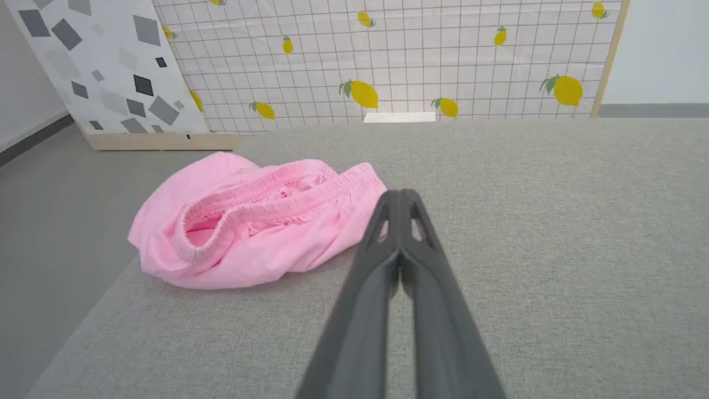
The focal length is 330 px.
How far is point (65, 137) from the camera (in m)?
1.49
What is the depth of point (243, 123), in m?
1.14
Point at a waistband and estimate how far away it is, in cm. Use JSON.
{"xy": [334, 182], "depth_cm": 31.0}
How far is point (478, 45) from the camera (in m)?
0.89
